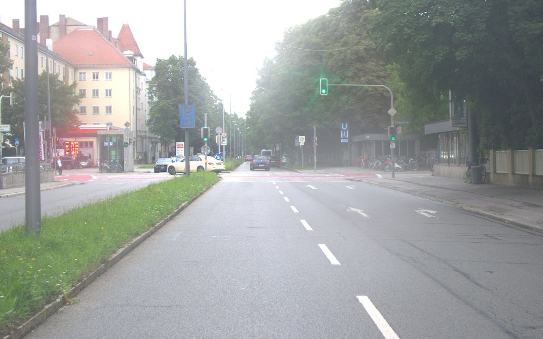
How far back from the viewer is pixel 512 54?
116 feet

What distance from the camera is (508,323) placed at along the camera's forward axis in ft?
28.7

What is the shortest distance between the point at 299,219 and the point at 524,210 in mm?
6936

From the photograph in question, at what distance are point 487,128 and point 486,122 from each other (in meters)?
0.29

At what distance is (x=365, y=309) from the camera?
942cm

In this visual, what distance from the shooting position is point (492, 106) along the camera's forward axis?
4031cm

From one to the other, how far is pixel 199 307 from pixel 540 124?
2845cm

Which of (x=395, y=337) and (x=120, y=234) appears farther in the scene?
(x=120, y=234)

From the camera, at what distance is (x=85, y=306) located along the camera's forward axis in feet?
31.3

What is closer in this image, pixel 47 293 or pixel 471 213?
pixel 47 293

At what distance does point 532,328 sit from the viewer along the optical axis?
27.9ft

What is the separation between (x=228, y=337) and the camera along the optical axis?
7987mm

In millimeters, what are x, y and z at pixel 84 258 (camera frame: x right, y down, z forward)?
(-2091, 1034, 10967)

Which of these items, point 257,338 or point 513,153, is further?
point 513,153

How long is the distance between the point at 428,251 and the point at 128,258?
187 inches

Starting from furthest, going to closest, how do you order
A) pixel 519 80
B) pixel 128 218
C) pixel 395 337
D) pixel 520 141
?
1. pixel 519 80
2. pixel 520 141
3. pixel 128 218
4. pixel 395 337

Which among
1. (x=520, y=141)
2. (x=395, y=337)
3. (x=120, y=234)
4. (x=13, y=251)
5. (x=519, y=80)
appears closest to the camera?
(x=395, y=337)

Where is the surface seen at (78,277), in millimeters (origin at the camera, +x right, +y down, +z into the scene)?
(-2026, 1176, 10262)

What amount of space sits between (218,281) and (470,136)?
39527 millimetres

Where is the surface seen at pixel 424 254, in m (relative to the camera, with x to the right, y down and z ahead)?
(2.36, 1.33, 14.74)

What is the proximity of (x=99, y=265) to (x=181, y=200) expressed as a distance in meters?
12.8

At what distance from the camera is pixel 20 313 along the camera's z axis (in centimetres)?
786

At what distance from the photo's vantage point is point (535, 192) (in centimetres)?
3266
